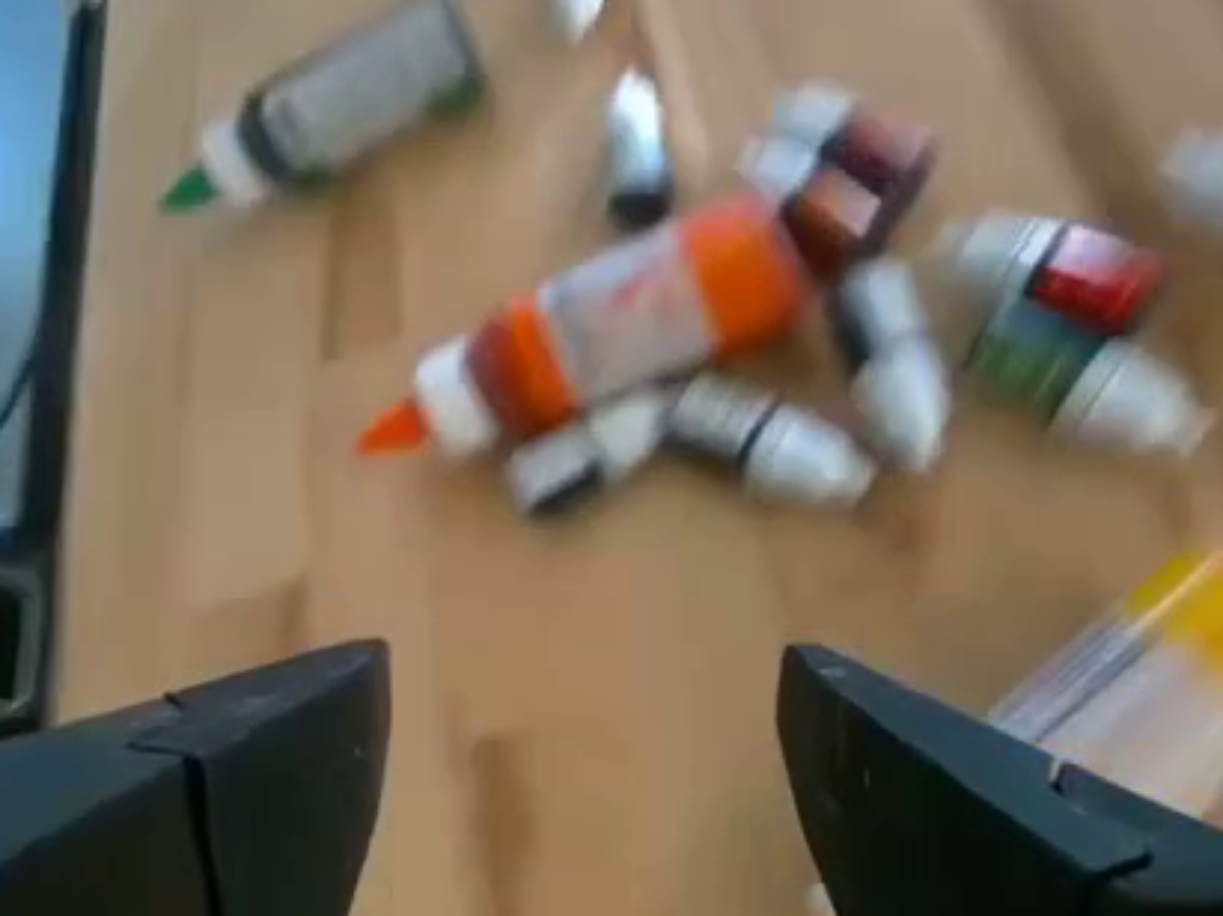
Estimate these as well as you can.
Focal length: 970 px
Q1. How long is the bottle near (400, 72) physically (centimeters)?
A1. It's 11.5cm long.

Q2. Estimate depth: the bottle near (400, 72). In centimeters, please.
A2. Roughly 30.0cm from the viewpoint.

